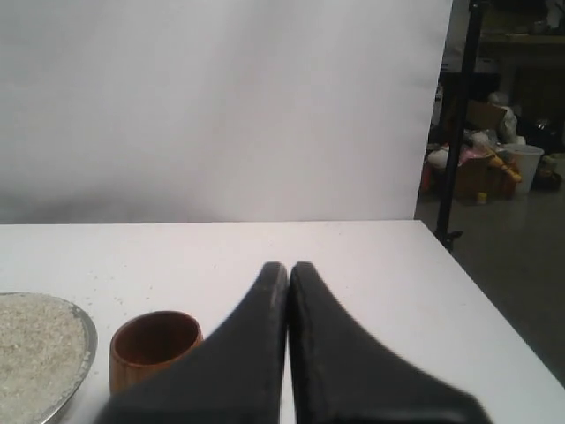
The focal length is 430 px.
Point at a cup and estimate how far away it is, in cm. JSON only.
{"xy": [149, 348], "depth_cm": 36.6}
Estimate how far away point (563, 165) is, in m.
3.25
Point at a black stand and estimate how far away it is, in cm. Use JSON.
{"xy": [460, 123], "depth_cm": 73.9}
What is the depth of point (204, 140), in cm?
70.8
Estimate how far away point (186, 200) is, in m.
0.75
